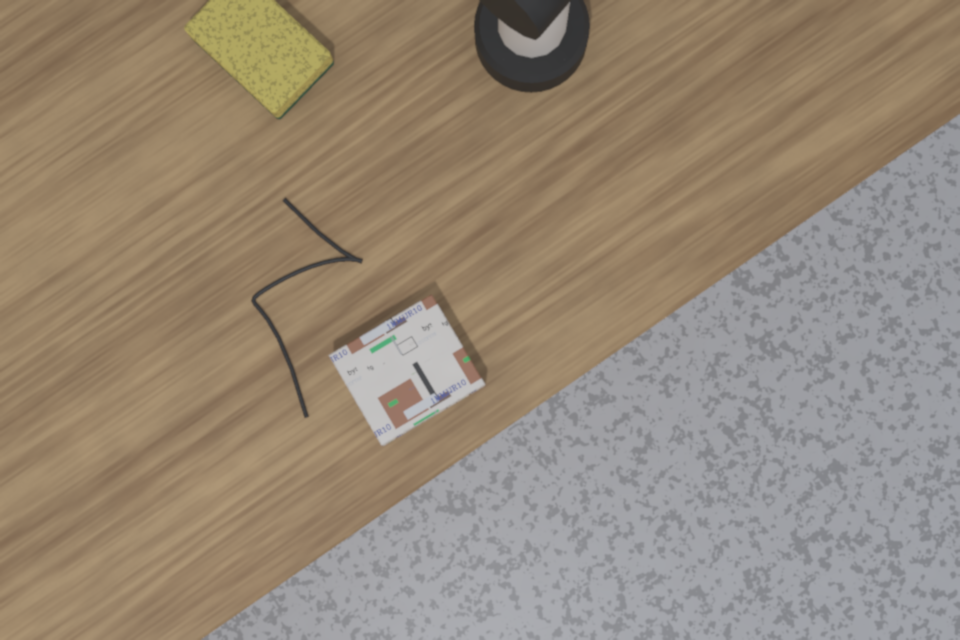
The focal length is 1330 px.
Q1. what depth is the box located at (407, 370) at
1. 7.030 m 2. 0.924 m 3. 1.817 m 4. 3.574 m
A1. 2. 0.924 m

Q2. Need depth of pixel (339, 248) from the camera.
1. 0.466 m 2. 0.668 m 3. 0.957 m 4. 0.325 m
A2. 3. 0.957 m

Q3. What's the range from the camera to pixel (521, 451)?
1. 0.187 m 2. 0.388 m 3. 1.683 m 4. 0.808 m
A3. 3. 1.683 m

Q4. Please report the distance between the lens and the sponge located at (261, 50).
1. 0.949 m 2. 1.979 m 3. 4.128 m 4. 0.455 m
A4. 1. 0.949 m

Q5. As seen in the photo, which lies farther from the camera: pixel (59, 479) or pixel (757, 420)?
1. pixel (59, 479) 2. pixel (757, 420)
A5. 2. pixel (757, 420)

Q6. Relative to the camera, is pixel (893, 4) farther off than pixel (416, 501)?
1. Yes 2. No
A6. 2. No

